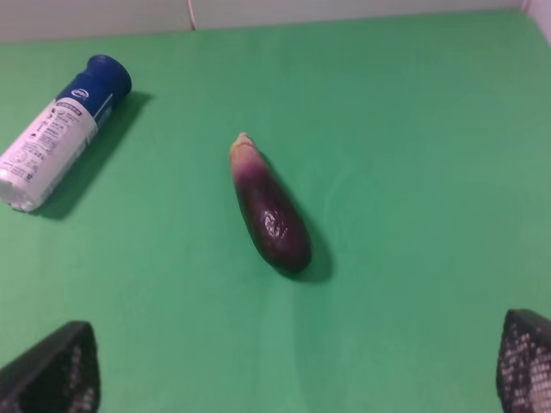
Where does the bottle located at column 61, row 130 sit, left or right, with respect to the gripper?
From what I can see, left.
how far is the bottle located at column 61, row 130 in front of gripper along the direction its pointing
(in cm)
That'd be 35.4 centimetres.
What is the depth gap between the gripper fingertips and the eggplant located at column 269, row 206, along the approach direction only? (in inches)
About 10.8 inches along the axis.
